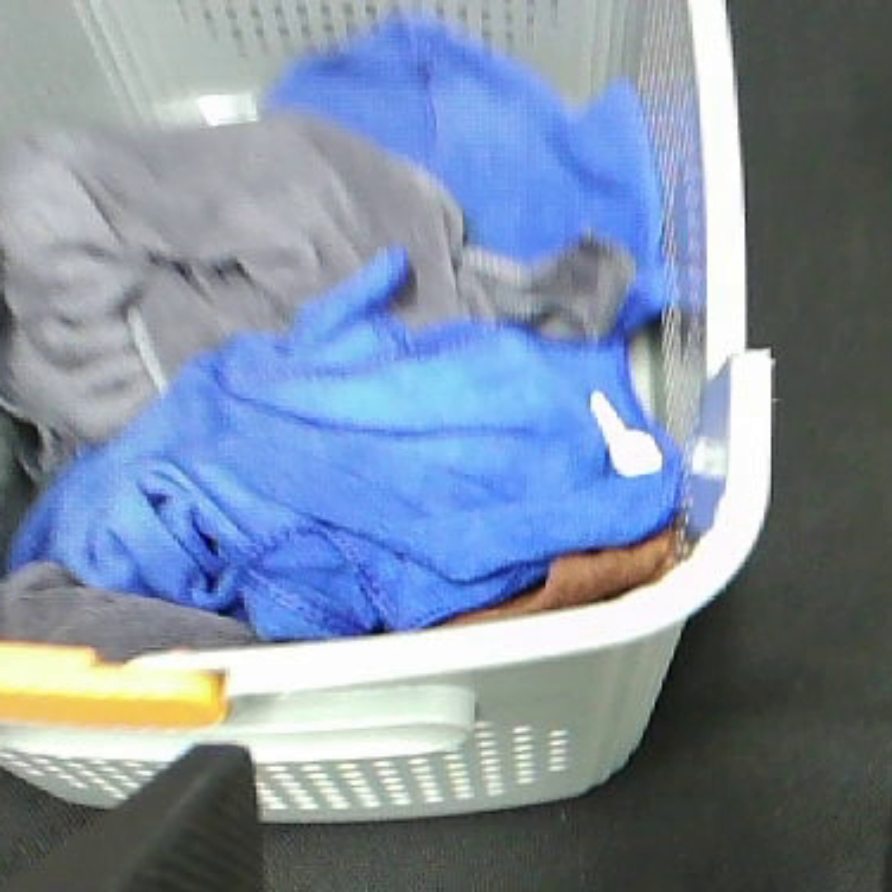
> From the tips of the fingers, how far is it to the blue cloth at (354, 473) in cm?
27.9 cm
